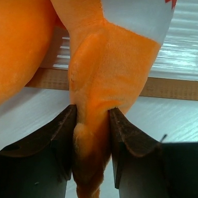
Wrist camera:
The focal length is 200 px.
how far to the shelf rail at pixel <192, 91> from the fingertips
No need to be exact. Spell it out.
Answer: eleven centimetres
